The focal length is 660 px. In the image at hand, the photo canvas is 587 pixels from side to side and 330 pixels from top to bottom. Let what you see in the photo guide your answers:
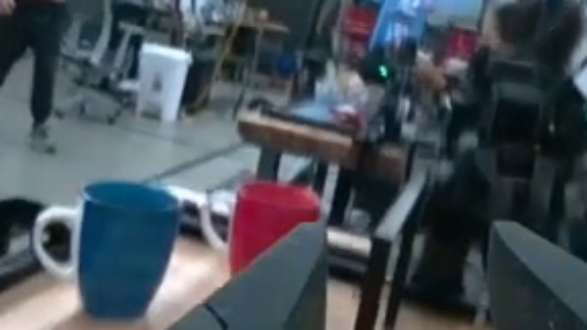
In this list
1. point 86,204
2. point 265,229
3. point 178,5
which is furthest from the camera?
point 178,5

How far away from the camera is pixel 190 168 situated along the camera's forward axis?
456.9 cm

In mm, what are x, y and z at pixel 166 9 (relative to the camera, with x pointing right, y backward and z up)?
(-1022, -5434, 1272)

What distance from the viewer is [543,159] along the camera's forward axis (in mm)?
569

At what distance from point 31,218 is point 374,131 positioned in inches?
52.20

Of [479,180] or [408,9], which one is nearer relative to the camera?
[479,180]

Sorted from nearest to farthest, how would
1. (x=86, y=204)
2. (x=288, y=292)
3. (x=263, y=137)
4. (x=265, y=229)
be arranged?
(x=288, y=292) → (x=86, y=204) → (x=265, y=229) → (x=263, y=137)

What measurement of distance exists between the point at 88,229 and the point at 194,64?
16.867 feet

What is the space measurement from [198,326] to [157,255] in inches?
20.40

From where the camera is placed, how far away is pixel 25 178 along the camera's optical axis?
373.5 centimetres

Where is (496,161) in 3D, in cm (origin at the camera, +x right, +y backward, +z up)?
(18.3, -58.1, 0.3)

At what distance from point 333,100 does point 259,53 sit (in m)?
3.232

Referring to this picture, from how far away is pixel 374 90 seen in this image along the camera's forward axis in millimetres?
2024

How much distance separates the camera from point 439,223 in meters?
0.743

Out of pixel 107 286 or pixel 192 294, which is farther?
pixel 192 294

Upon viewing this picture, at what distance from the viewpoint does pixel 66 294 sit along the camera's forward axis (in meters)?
0.611

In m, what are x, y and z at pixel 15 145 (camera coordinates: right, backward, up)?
(-1.741, -4.334, 0.129)

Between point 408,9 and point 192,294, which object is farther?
point 408,9

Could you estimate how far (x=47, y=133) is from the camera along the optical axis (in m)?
4.764

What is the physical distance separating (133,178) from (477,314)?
142.46 inches

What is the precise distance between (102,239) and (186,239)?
25.6 centimetres

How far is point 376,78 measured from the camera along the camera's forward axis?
6.796 ft

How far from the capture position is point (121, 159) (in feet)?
14.683
